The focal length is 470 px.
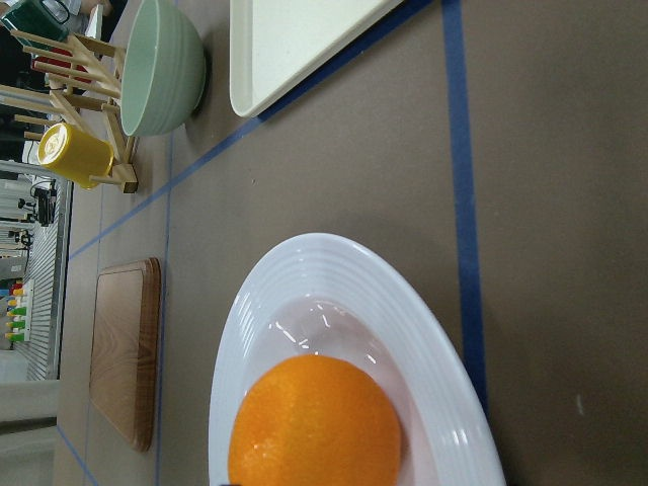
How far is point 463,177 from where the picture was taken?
0.20 meters

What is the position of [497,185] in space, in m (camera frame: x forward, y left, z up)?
(0.181, -0.067, 0.022)

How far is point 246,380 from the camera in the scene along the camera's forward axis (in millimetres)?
274

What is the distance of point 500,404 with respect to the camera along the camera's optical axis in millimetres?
172

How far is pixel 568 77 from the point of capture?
16.1 cm

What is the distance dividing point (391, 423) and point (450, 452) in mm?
29

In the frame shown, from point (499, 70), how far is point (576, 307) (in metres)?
0.10

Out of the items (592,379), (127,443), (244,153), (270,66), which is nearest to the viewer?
(592,379)

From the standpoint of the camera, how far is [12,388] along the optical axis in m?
1.52

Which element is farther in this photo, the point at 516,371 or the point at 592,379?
the point at 516,371

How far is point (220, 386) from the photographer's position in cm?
29.1

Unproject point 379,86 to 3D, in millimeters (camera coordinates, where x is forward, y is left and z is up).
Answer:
(243, -29, 81)

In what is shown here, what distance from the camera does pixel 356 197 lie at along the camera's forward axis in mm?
251

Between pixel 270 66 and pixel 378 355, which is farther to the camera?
pixel 270 66

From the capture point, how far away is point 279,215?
31.9 centimetres

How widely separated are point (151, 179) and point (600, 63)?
0.54m

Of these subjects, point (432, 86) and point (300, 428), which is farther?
point (432, 86)

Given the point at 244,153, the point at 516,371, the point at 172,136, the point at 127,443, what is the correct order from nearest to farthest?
the point at 516,371
the point at 244,153
the point at 172,136
the point at 127,443

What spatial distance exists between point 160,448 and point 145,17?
1.442 feet

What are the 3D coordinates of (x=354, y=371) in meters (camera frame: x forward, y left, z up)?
(0.193, -0.013, -0.054)

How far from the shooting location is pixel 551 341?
15.9 cm

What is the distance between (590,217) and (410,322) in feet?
0.23

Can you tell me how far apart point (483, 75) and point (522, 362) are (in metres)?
0.11
